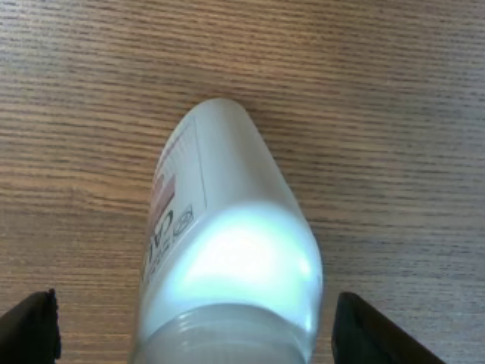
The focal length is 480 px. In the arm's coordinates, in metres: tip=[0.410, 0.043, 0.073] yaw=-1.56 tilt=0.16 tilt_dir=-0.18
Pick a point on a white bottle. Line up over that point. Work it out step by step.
White bottle: at (232, 268)
Where the gripper would land: (190, 170)
Error right in the picture ≈ 0.007 m
Error up in the picture ≈ 0.011 m (as if seen from straight overhead; perspective puts the point's pixel below the landing spot)
Picture right, in the arm's axes = (cos(yaw), sin(yaw)) = (cos(-1.56), sin(-1.56)) = (0.011, -1.000)
Picture up, in the arm's axes = (-sin(yaw), cos(yaw)) = (1.000, 0.011)
Move = error right × picture right + error up × picture up = 0.007 × (0.011, -1.000) + 0.011 × (1.000, 0.011) = (0.011, -0.007) m
New position = tip + move = (0.410, 0.043) + (0.011, -0.007) = (0.421, 0.036) m
Length of the move = √(0.011² + (-0.007)²) = 0.013 m
Lined up before the move (within 0.02 m)? 0.013 < 0.02, so yes
